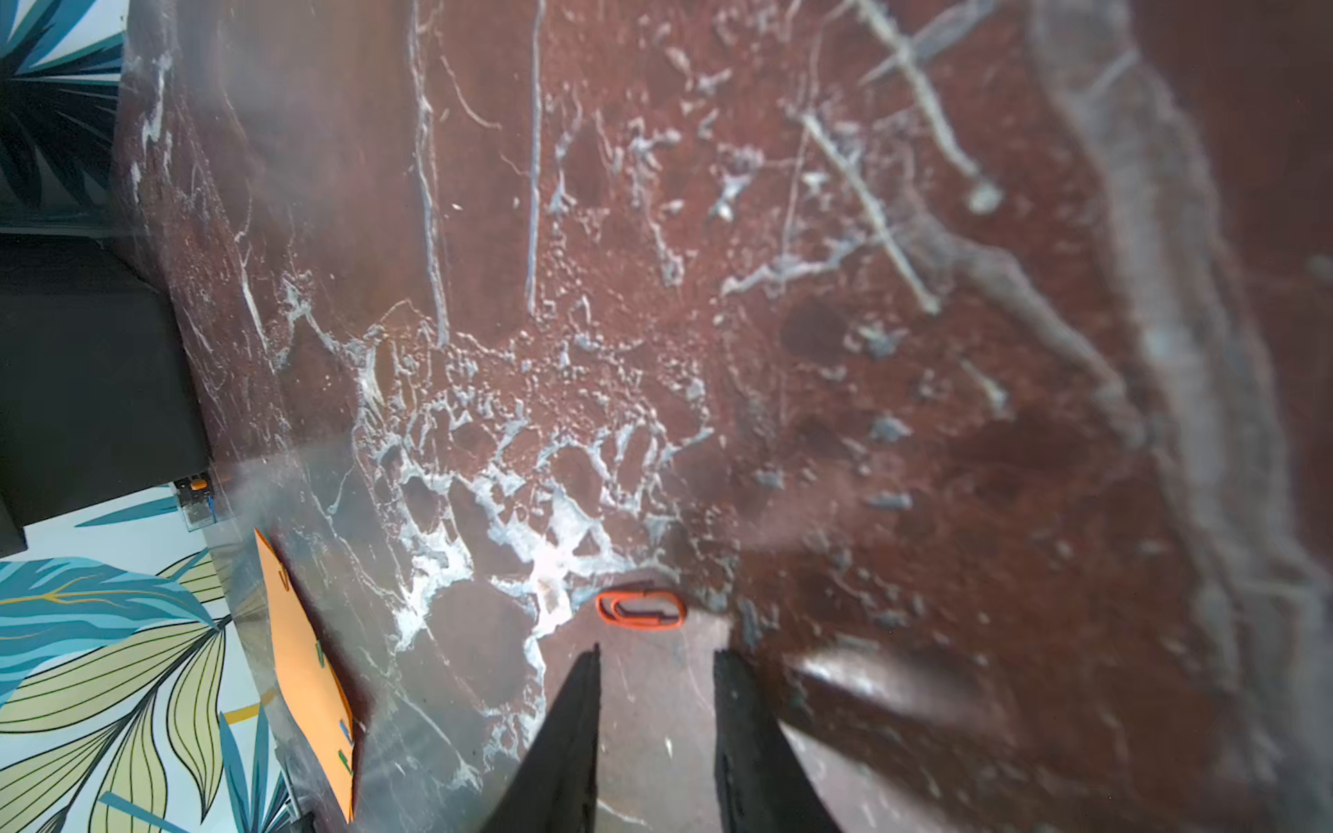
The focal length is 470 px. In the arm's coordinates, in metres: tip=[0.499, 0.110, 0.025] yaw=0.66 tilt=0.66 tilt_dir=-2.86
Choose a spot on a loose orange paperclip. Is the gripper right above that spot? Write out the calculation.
Loose orange paperclip: at (641, 608)
Spot straight below the gripper: (685, 646)
Gap right in the picture ≈ -0.012 m
Gap up in the picture ≈ 0.004 m
Picture right, in the arm's axes = (cos(yaw), sin(yaw)) = (cos(0.66), sin(0.66)) = (0.790, 0.613)
Picture up, in the arm's axes = (-sin(yaw), cos(yaw)) = (-0.613, 0.790)
Move = gap right * picture right + gap up * picture up = -0.012 * (0.790, 0.613) + 0.004 * (-0.613, 0.790) = (-0.012, -0.004) m
Goal = tip + move = (0.499, 0.110) + (-0.012, -0.004) = (0.487, 0.106) m
Length of the move = sqrt((-0.012)^2 + (-0.004)^2) = 0.013 m
Lined up (within 0.02 m)? 0.013 < 0.02, so yes
